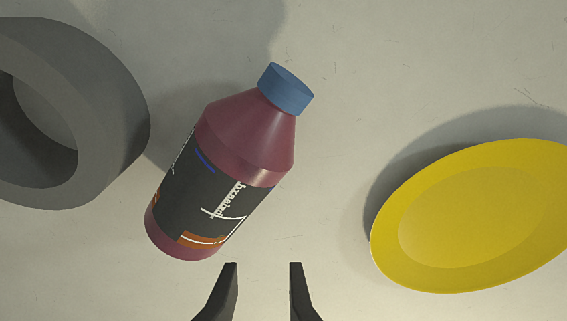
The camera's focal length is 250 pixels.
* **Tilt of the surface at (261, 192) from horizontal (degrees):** 44 deg
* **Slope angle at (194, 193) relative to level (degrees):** 21 deg
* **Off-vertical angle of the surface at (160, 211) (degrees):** 46 deg
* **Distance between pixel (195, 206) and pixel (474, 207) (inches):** 9 in
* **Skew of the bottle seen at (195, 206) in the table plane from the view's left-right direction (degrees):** 54 deg
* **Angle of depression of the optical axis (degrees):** 60 deg
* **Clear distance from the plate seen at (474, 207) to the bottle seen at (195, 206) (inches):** 4 in
